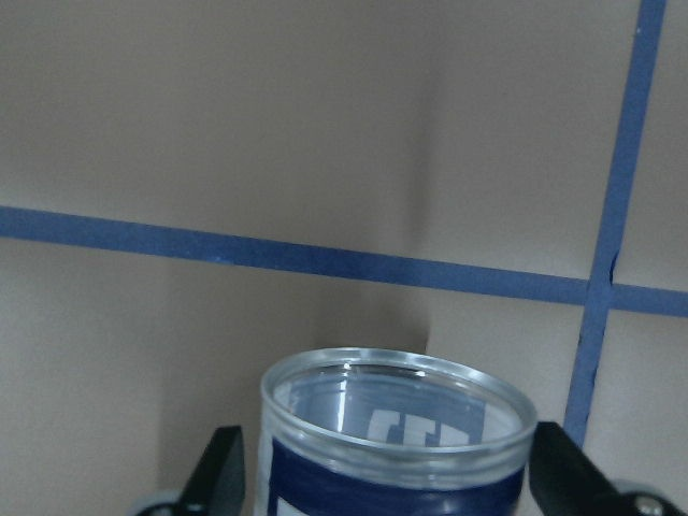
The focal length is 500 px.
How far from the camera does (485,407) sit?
182 mm

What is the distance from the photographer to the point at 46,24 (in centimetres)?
15.8

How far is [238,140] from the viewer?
169mm

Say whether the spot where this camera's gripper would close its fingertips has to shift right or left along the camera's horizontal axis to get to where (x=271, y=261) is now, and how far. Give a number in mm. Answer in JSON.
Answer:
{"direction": "left", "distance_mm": 38}

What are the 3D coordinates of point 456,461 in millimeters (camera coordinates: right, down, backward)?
(28, 55, -132)

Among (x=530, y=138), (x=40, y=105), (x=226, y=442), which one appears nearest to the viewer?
(x=226, y=442)

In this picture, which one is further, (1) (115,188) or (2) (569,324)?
(2) (569,324)

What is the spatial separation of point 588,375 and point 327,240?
0.115m

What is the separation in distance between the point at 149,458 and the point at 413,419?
0.095 meters

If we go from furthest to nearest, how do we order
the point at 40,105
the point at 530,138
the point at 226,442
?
the point at 530,138, the point at 40,105, the point at 226,442

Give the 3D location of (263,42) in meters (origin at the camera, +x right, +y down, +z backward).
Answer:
(-0.029, -0.071, -0.167)

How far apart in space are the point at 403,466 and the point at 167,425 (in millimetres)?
95

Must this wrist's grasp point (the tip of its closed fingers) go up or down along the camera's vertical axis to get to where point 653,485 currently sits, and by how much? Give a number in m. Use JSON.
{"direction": "down", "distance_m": 0.035}

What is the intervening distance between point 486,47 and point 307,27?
63mm

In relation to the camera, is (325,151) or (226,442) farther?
(325,151)

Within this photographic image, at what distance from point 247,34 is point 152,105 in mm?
40

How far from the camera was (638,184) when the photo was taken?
0.188 meters

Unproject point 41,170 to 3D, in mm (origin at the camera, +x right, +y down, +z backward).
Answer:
(-101, -28, -163)

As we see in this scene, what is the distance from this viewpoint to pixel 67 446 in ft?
0.568

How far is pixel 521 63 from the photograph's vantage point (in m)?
0.178

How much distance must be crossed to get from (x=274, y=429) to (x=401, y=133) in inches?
4.17

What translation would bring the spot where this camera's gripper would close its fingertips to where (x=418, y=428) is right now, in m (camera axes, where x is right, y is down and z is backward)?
(0.013, 0.001, -0.015)

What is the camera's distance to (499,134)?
0.179 metres

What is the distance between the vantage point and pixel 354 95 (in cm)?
17.2

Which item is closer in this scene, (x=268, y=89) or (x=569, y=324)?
(x=268, y=89)

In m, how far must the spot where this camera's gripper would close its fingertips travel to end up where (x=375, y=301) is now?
0.048

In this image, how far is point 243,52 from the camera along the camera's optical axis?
16.6cm
